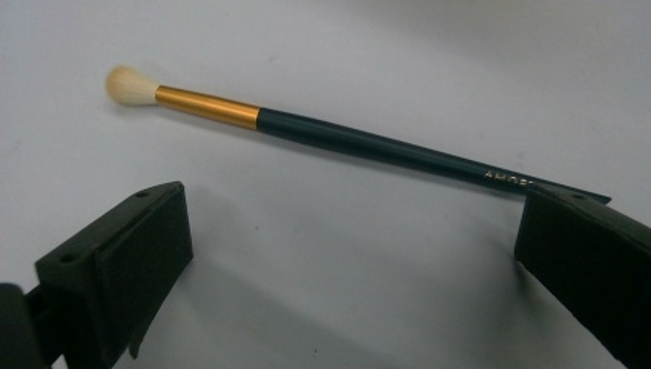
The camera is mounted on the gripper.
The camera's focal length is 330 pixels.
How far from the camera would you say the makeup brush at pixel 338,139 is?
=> 10.1 cm
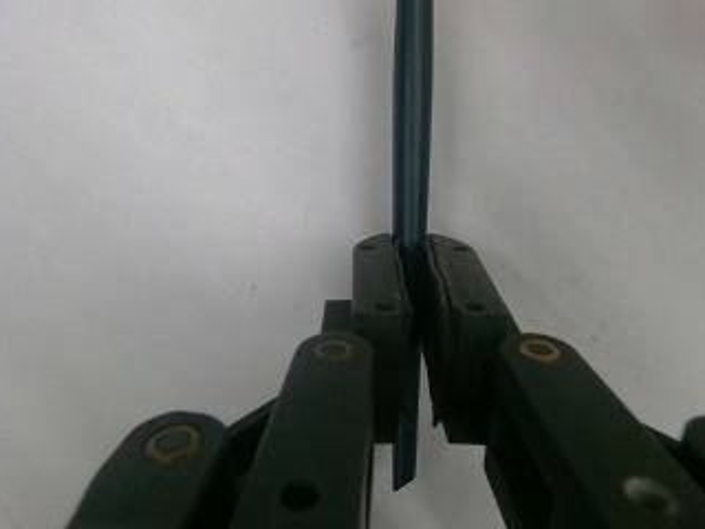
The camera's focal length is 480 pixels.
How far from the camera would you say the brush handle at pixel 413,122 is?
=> 8.2 cm
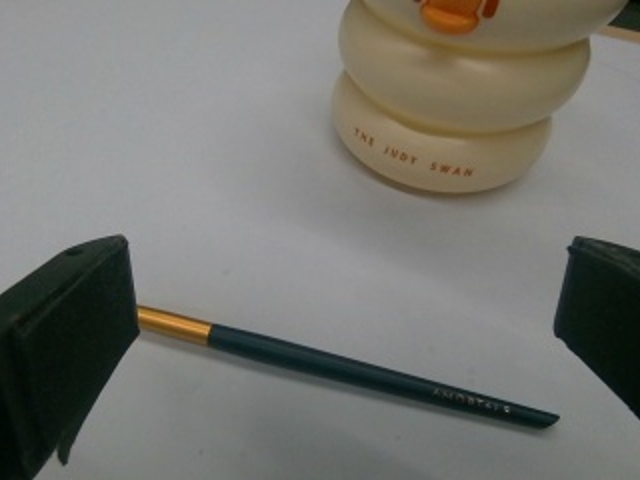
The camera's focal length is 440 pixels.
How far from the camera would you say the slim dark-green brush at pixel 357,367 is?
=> 13.5 cm
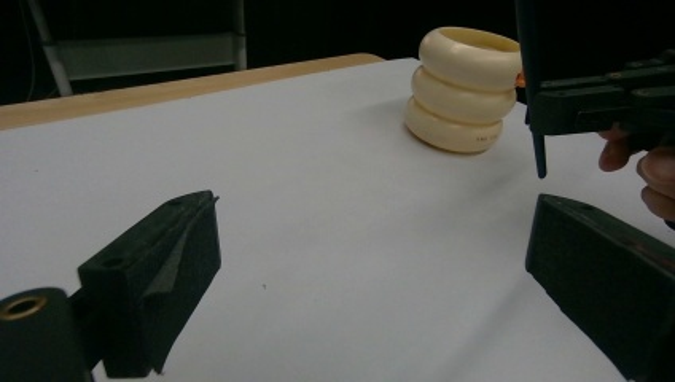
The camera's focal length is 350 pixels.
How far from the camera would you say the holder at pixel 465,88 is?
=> 30.8 cm
